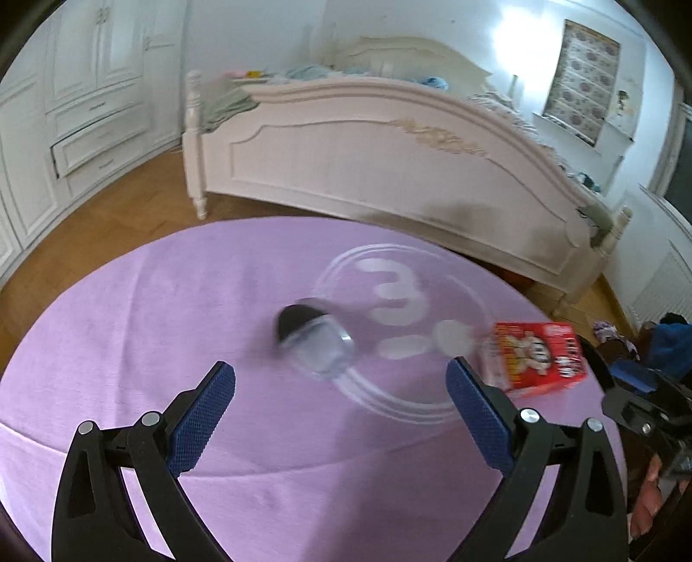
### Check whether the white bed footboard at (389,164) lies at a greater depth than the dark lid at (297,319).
yep

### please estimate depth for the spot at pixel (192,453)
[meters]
0.065 meters

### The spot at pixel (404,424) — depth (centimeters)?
13.4 centimeters

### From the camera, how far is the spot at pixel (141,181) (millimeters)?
1390 millimeters

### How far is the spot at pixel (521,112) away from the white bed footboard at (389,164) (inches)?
97.6 inches

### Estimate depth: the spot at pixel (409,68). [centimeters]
189.8 centimeters

